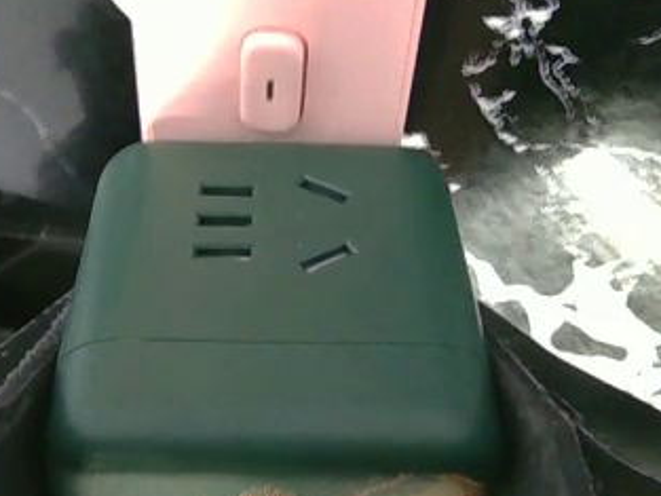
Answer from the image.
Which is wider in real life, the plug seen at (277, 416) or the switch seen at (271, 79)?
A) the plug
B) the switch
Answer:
A) the plug
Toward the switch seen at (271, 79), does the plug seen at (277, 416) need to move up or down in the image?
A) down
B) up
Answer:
B) up
